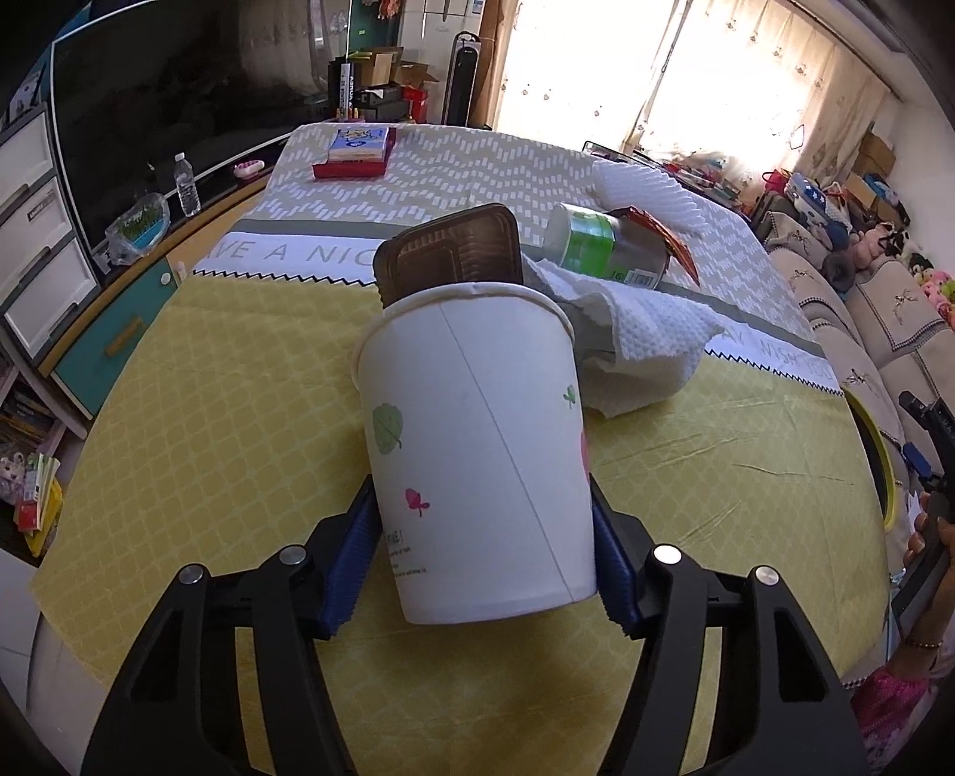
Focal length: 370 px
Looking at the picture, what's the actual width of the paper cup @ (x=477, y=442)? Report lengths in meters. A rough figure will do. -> ~0.06 meters
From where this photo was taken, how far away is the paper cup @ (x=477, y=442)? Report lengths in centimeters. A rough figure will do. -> ~8 centimeters
